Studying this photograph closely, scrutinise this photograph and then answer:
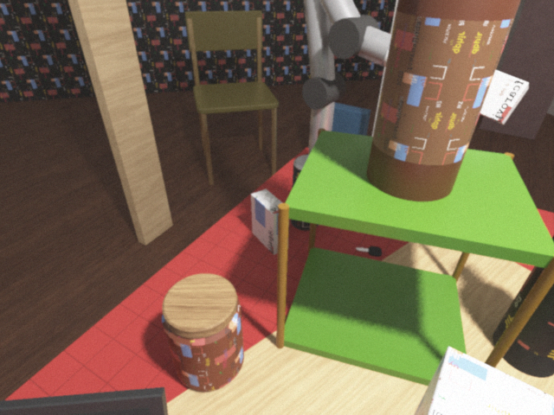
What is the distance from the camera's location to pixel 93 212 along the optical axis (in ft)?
6.070

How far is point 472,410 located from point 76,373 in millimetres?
435

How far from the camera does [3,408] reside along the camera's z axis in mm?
220

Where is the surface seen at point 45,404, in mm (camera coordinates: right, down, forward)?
(-144, 123, 222)

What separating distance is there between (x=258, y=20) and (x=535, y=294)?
2051 mm

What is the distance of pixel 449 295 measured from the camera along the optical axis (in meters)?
0.512

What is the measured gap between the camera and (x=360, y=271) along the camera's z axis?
0.549 m

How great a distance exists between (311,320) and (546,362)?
0.279 m

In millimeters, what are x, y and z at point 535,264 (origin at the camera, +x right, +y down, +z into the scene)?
(212, 46, 285)

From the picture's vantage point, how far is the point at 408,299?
0.505 metres

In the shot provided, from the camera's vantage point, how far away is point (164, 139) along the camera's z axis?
2569 mm

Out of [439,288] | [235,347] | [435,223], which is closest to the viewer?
[435,223]

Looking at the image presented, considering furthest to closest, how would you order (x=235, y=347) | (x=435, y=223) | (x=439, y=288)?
(x=439, y=288) → (x=235, y=347) → (x=435, y=223)

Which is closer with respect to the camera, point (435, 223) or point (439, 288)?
point (435, 223)

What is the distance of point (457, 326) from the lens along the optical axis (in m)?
0.469

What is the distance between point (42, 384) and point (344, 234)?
1.590 ft

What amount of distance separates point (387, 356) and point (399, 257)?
0.667ft

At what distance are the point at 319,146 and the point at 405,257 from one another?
0.928ft

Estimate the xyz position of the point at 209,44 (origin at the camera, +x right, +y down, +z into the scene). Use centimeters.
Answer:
(-37.9, -92.5, 200.3)

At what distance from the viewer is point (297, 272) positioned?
566mm

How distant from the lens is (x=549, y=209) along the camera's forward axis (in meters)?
1.907
